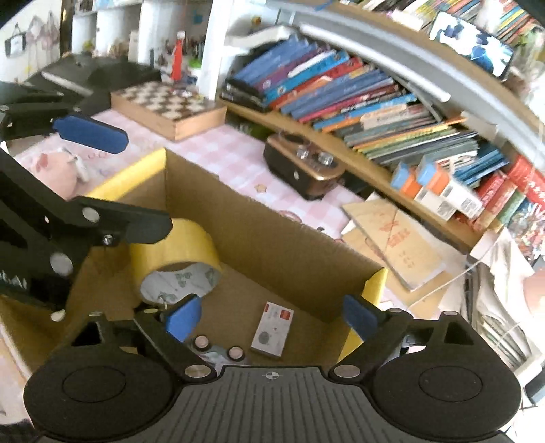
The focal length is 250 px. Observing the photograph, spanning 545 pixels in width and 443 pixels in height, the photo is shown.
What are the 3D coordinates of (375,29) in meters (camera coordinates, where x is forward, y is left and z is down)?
(0.345, -0.199, -0.404)

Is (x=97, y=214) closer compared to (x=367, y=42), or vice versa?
(x=97, y=214)

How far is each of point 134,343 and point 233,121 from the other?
0.58 meters

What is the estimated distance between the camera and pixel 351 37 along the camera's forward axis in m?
0.43

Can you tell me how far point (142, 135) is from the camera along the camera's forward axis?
1.447 ft

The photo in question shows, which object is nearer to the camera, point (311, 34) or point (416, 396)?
point (416, 396)

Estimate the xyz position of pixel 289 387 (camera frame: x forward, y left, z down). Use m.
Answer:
(0.049, -0.003, 0.033)

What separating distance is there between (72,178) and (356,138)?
538mm

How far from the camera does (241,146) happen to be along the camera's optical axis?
485 millimetres

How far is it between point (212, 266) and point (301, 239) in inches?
3.21

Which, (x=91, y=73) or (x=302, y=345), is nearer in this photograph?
(x=302, y=345)

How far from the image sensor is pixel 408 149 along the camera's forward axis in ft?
1.45

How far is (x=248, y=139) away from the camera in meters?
0.51

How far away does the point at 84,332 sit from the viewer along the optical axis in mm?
63

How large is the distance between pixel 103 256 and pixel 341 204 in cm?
37.2

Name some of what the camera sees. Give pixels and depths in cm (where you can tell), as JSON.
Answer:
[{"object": "pink plush toy", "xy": [57, 170]}, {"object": "box", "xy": [258, 238], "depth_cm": 23.8}, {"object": "tape roll", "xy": [191, 238], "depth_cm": 21.4}, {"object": "card", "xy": [272, 330], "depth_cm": 24.1}]

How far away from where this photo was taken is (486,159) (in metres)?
0.36

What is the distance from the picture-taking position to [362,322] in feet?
0.36
